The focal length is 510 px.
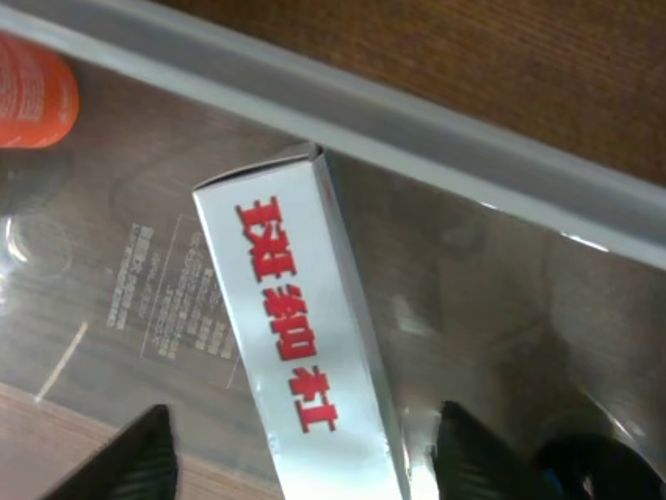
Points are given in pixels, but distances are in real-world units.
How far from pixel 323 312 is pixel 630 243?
0.098 metres

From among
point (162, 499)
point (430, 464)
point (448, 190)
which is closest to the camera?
point (162, 499)

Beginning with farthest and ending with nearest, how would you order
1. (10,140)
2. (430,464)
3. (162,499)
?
(430,464) > (10,140) > (162,499)

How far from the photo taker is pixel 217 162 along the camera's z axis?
5.54 inches

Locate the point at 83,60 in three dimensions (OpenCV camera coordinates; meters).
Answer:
(-0.068, -0.052, 0.135)

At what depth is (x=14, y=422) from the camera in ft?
0.543

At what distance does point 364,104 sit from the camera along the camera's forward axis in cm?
13.6

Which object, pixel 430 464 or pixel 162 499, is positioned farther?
pixel 430 464

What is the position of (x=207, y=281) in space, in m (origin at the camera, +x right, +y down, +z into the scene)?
(-0.037, 0.009, 0.149)

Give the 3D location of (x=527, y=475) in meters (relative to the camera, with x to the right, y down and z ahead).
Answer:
(0.025, 0.029, 0.067)

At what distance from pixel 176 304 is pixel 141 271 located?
0.014m

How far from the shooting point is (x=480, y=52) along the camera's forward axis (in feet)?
0.433

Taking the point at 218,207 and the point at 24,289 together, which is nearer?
the point at 218,207

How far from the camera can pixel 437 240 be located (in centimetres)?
14.4

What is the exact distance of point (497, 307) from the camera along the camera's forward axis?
14.8 cm

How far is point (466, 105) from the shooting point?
0.444 feet

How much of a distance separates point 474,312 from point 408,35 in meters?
0.078

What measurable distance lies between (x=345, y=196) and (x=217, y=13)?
5.9 centimetres

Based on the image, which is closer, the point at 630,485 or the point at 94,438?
the point at 630,485

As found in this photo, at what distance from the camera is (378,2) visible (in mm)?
130

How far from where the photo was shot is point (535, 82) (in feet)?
0.437

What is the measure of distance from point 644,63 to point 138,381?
0.554 feet

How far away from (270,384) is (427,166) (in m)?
0.074
